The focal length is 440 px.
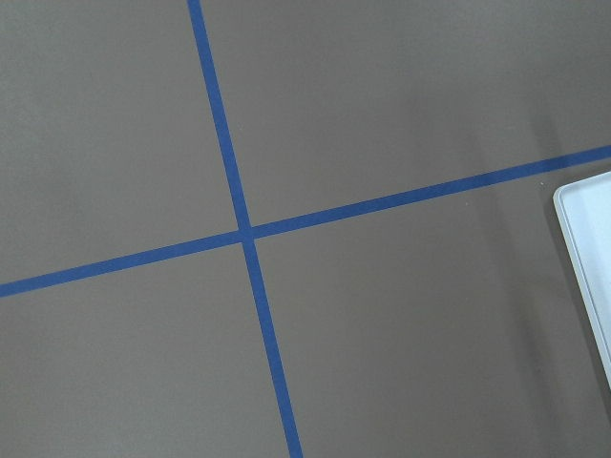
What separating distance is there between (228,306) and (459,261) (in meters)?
0.188

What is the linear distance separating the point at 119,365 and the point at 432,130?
0.313 m

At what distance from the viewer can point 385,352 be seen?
354 mm

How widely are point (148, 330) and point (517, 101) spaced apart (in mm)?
350

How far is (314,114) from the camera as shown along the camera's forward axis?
0.359 meters

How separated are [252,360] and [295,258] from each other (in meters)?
0.088

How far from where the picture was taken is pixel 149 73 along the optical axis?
0.358 m

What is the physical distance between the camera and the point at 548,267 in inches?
14.08

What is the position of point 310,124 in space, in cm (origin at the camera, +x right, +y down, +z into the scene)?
(0.4, -8.6, 35.8)

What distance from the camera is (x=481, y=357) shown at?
0.355 metres

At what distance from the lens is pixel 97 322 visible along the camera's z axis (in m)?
0.351

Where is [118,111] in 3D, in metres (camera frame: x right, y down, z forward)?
(-0.150, -0.097, 0.356)

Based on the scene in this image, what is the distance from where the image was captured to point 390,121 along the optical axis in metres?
0.359

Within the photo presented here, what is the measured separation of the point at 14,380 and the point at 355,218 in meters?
0.299

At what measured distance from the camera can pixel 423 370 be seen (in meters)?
0.354

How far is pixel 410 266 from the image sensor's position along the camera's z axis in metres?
0.356

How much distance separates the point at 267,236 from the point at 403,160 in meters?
0.125

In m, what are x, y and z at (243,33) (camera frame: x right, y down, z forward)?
(-0.050, -0.160, 0.360)
